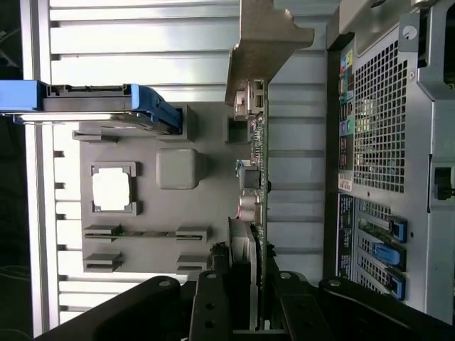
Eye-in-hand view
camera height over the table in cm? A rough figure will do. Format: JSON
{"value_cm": 34}

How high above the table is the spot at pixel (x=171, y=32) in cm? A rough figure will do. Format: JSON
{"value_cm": 0}

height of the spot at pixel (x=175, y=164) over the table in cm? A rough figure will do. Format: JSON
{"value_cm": 15}

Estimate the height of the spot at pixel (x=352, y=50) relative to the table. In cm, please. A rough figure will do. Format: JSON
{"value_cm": 5}

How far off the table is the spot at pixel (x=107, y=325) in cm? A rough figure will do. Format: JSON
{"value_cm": 27}

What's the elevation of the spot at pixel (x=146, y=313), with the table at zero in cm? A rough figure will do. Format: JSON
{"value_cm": 26}

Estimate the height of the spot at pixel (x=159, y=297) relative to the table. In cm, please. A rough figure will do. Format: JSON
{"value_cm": 25}

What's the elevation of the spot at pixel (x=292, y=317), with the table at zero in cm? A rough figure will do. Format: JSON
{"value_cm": 26}

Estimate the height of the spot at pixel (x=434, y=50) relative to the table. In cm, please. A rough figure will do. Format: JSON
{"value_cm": 15}

